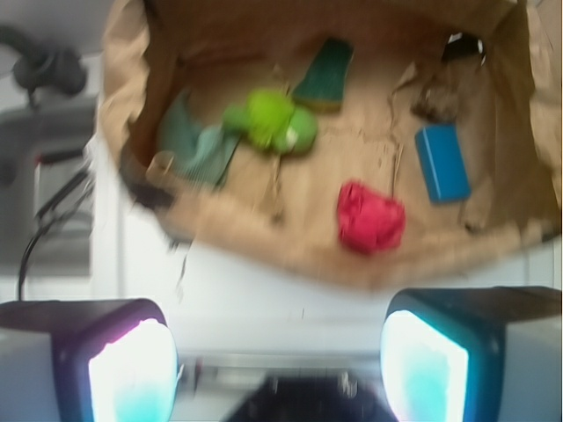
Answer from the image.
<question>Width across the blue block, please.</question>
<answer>about 0.034 metres</answer>
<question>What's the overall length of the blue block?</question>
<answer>about 0.064 metres</answer>
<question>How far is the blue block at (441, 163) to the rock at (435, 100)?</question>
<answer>about 0.049 metres</answer>
